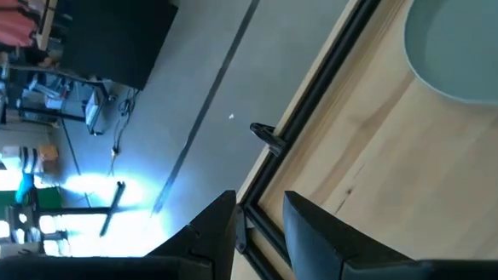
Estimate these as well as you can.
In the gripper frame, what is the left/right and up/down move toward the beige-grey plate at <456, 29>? right: 22.9 cm and up: 8.3 cm
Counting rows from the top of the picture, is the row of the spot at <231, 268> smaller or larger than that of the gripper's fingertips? larger
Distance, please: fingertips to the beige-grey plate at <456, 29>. ~33.7 cm
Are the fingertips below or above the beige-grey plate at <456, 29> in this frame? below
